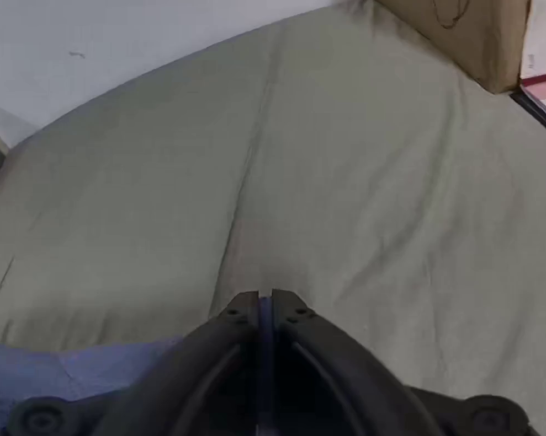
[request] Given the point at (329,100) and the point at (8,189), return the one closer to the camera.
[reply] The point at (329,100)
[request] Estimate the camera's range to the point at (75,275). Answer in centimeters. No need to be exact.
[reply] 41 centimeters
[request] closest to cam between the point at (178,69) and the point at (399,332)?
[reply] The point at (399,332)
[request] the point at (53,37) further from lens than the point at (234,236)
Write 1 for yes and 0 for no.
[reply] 1
